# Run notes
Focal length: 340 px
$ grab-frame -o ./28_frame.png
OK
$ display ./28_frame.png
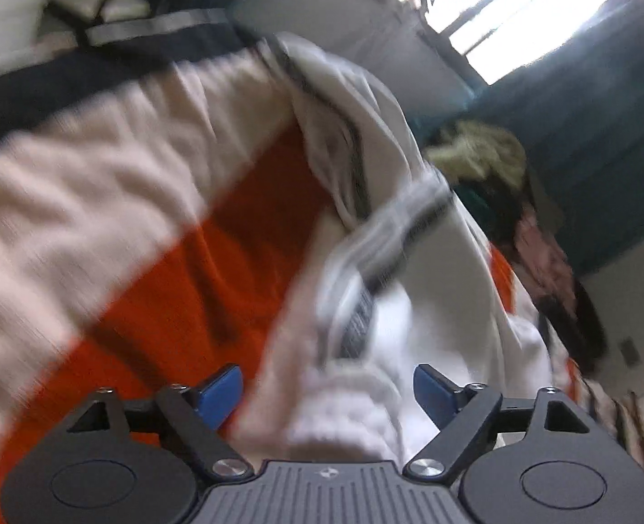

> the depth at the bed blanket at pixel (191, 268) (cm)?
19.6 cm
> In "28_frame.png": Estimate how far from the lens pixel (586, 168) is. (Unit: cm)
137.8 cm
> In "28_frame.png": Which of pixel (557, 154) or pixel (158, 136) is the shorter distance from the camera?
pixel (158, 136)
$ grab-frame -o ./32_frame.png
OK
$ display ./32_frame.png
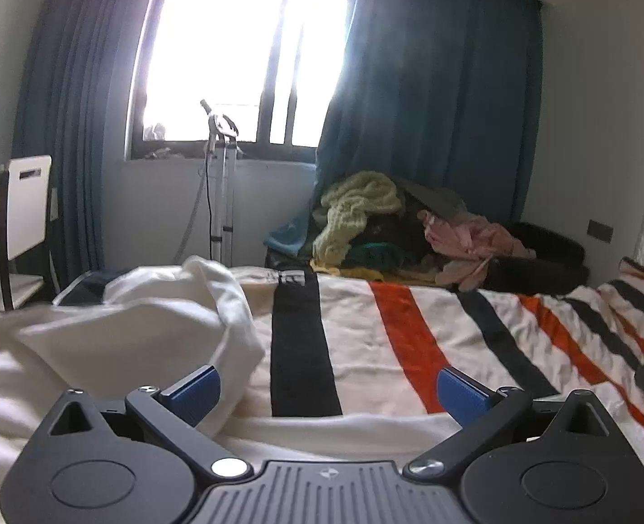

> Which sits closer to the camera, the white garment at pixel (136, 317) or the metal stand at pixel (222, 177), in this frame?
the white garment
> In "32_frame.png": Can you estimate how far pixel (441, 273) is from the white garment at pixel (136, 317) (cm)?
125.1 cm
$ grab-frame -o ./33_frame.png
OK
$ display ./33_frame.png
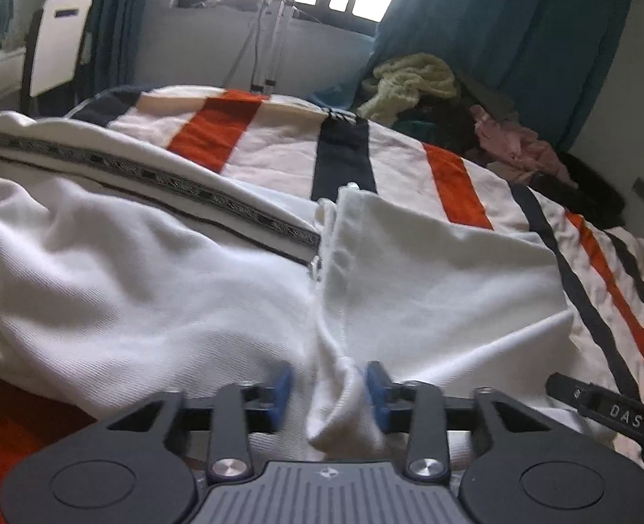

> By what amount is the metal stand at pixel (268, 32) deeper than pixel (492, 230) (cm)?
82.1 cm
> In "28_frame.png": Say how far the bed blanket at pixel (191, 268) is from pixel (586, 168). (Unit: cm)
199.6 cm
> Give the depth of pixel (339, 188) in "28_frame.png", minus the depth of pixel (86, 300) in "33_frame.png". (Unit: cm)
19.5 cm
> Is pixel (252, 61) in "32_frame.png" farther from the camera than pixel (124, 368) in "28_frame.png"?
yes
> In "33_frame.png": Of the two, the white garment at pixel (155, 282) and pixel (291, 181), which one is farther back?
pixel (291, 181)
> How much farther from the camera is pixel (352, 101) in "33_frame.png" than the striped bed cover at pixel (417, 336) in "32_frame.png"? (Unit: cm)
81.1 cm
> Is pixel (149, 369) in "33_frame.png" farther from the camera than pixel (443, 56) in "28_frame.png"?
no
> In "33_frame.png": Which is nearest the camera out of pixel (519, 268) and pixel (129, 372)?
pixel (129, 372)
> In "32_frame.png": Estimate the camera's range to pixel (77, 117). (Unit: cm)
133.1 cm
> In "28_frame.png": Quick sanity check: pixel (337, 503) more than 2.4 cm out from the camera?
yes
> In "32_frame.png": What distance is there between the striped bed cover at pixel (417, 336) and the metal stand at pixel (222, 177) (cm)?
132.5 cm
